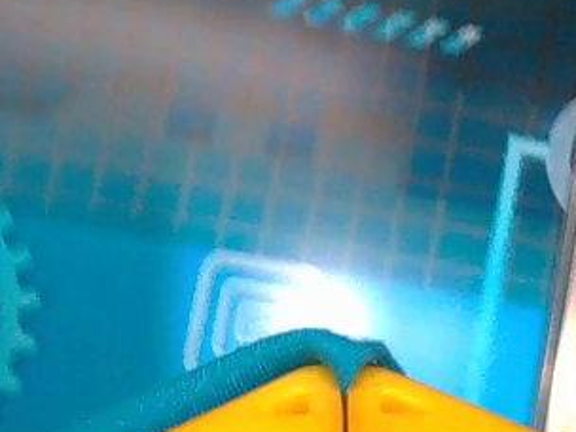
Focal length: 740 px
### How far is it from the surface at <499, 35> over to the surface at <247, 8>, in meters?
Going straight from the surface at <499, 35> to the surface at <247, 8> covers 0.231 meters.

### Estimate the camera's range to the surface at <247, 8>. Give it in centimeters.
In this image, the depth of the surface at <247, 8> is roughly 64.4 centimeters.

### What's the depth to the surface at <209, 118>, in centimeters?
From the lens, the surface at <209, 118> is about 64.9 centimeters away.

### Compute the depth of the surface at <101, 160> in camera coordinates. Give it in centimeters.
In this image, the depth of the surface at <101, 160> is roughly 64.6 centimeters.

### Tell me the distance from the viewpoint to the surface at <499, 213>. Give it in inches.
The surface at <499, 213> sits 26.2 inches from the camera.

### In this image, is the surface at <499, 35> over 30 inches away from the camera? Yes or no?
no

